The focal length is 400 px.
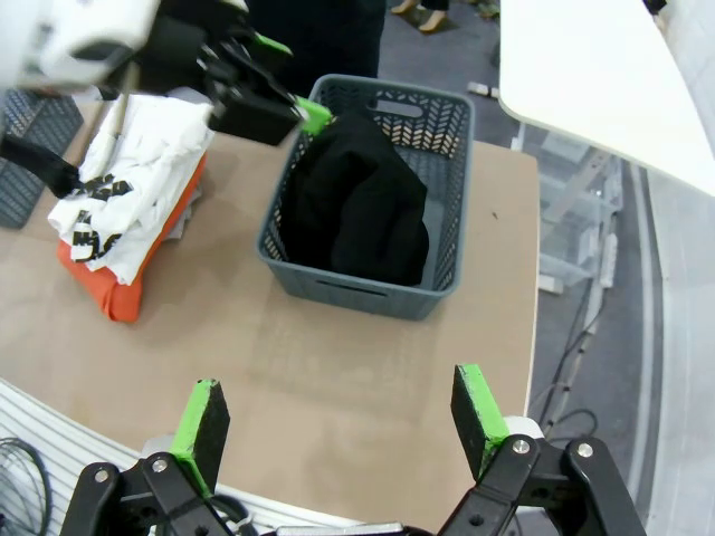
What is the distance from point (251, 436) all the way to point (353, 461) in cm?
13.0

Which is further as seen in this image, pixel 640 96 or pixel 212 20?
pixel 640 96

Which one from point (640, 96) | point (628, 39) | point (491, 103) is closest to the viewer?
point (640, 96)

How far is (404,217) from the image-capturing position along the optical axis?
43.9cm

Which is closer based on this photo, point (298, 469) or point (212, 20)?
point (212, 20)

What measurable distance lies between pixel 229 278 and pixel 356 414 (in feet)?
0.831

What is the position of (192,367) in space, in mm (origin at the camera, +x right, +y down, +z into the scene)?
(-218, 118, 502)

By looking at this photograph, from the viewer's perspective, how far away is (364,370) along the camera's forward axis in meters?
0.505

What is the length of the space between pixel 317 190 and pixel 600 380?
1421 mm

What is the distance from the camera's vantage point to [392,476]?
1.492 ft

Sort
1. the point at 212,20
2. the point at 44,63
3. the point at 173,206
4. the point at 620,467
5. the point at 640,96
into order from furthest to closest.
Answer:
the point at 620,467 → the point at 640,96 → the point at 173,206 → the point at 212,20 → the point at 44,63

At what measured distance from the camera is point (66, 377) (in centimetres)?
48.9

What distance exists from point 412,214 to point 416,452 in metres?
0.284

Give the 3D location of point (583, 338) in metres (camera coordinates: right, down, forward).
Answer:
(0.882, 0.233, 1.408)

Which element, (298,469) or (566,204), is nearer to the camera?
(298,469)

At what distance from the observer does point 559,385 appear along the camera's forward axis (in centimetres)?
135.3

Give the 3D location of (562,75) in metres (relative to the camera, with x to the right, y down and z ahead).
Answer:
(0.455, -0.452, 0.744)

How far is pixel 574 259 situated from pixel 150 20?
169.8 centimetres

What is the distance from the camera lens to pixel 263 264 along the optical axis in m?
0.559

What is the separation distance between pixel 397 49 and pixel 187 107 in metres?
1.932

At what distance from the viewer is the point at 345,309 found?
0.535 m

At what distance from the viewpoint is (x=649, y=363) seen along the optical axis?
52.92 inches

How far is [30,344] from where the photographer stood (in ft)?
1.658
